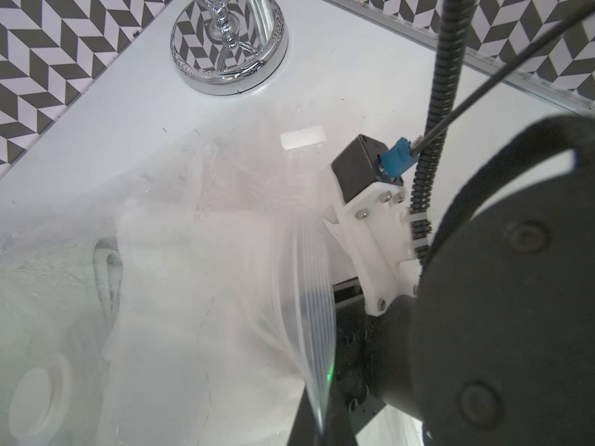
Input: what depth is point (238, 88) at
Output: Approximately 12 inches
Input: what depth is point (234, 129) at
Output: Approximately 12 inches
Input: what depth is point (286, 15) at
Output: Approximately 14 inches
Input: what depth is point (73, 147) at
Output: Approximately 12 inches
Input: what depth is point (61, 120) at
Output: Approximately 13 inches
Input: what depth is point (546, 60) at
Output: Approximately 11 inches
